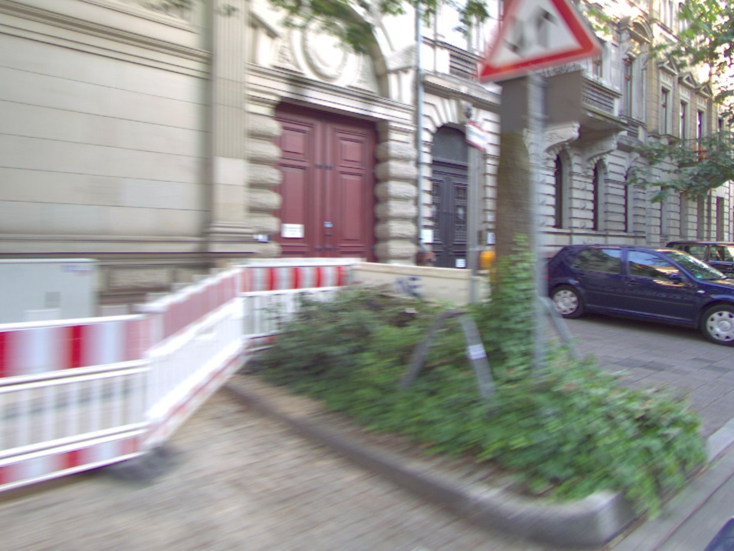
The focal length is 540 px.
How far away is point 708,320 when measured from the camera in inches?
356

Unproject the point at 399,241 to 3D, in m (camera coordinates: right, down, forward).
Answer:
(0.66, -0.68, 11.27)

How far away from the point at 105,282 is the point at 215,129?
278cm

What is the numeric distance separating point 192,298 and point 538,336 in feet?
19.7

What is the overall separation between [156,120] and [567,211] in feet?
43.5

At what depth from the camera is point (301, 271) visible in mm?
6319

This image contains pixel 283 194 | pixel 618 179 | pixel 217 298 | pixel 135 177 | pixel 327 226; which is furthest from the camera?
pixel 618 179

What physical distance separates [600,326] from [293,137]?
6301 millimetres

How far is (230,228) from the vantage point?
821 cm

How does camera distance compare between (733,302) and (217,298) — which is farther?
(733,302)

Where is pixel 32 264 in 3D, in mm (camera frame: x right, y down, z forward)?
(-3960, -125, 6024)

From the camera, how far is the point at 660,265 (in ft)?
35.6

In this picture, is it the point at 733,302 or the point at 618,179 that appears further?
the point at 618,179

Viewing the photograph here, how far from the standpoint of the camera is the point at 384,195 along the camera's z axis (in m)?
11.2

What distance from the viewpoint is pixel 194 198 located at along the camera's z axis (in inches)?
318

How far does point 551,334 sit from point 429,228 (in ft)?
13.3

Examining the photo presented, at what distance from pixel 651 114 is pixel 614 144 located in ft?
19.0

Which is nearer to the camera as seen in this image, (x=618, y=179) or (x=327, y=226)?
(x=327, y=226)

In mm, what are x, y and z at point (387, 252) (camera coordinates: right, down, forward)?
(393, -456, 11191)

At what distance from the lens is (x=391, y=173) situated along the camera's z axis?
1103 centimetres

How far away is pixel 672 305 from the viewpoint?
9.38 meters

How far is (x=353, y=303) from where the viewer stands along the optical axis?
606 cm

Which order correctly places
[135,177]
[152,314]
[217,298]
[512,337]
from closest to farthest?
[152,314]
[217,298]
[135,177]
[512,337]
